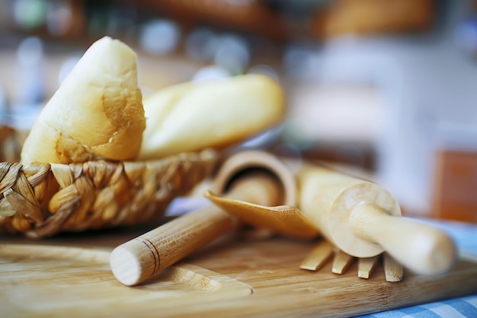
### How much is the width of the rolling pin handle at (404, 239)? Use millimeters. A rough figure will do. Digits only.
29

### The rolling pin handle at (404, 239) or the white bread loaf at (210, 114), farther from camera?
white bread loaf

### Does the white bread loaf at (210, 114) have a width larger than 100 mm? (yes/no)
No.

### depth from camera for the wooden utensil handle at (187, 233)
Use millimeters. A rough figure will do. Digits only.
539

